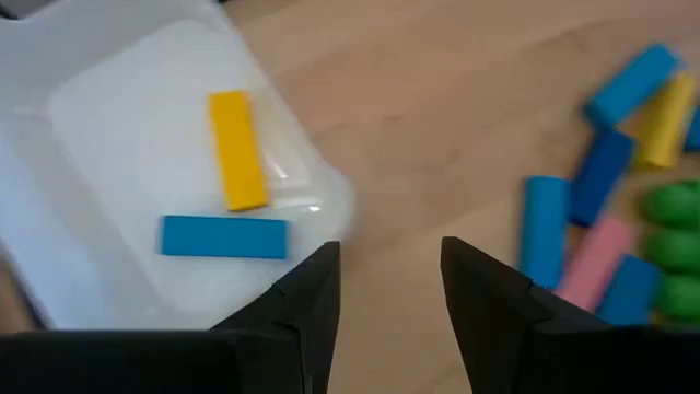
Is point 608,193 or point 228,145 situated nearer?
point 228,145

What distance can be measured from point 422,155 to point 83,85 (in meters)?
0.235

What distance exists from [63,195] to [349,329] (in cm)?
19.2

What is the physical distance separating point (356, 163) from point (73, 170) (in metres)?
0.184

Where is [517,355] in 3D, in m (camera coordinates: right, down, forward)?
(0.030, 0.028, 0.064)

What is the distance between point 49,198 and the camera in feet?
0.633

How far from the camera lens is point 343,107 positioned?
0.251 m

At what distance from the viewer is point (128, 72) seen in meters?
0.238

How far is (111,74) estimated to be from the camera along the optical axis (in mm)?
237

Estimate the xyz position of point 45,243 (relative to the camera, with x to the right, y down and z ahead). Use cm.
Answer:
(-15.0, 2.1, 17.1)

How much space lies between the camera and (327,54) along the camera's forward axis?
25.3 cm

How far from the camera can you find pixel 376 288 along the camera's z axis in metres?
0.241

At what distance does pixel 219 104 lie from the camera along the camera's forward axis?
0.737ft

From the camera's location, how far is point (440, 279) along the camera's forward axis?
245 millimetres

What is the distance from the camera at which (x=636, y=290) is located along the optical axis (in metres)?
0.241

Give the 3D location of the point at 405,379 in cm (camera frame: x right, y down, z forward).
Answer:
(3.5, 12.0, 23.7)

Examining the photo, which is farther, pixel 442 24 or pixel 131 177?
pixel 442 24

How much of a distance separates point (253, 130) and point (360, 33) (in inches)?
4.22

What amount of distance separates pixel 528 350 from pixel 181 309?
8.81 inches

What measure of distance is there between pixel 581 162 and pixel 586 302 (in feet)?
0.332
